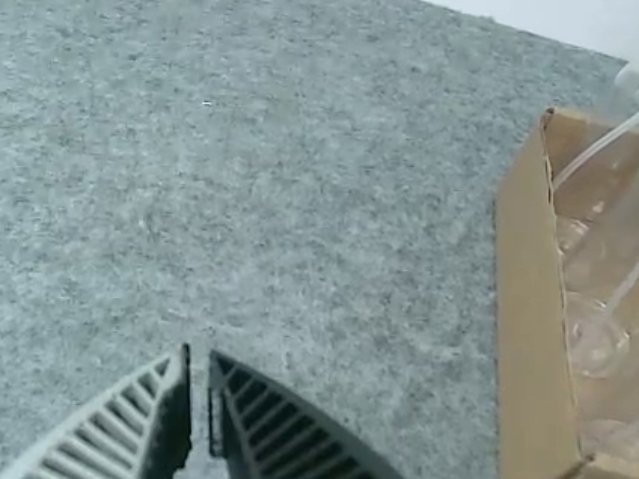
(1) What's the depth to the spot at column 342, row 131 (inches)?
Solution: 17 in
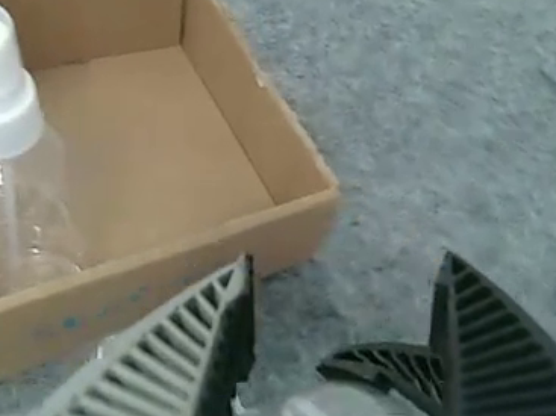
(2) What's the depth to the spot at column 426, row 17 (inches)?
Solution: 20 in
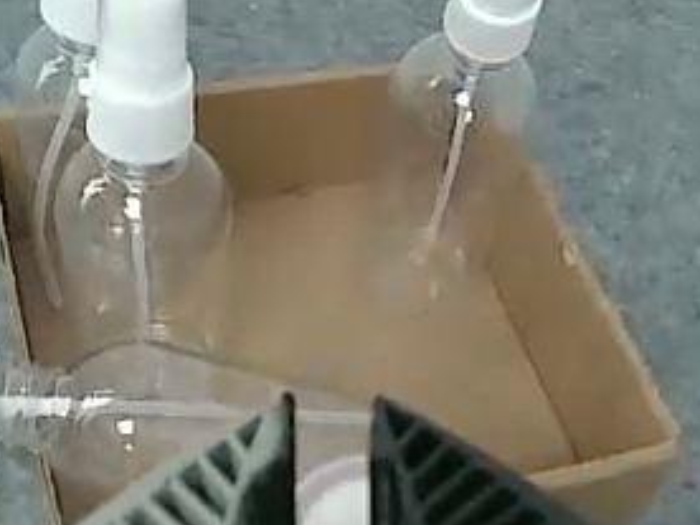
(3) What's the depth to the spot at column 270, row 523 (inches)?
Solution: 5 in
